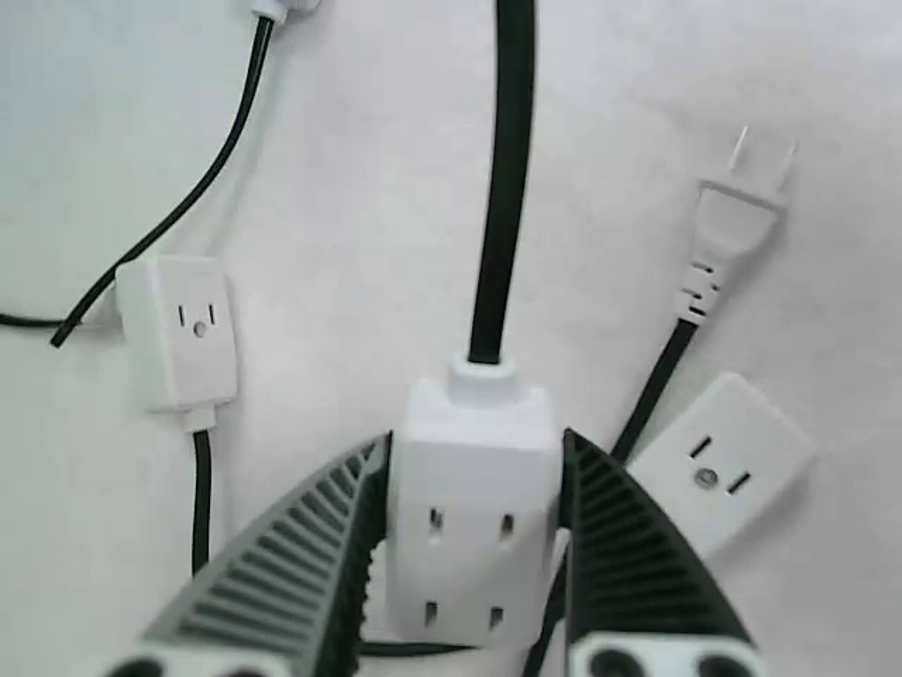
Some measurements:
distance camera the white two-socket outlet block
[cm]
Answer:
11.0 centimetres
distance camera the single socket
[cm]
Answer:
18.5 centimetres
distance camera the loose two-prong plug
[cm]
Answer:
15.8 centimetres
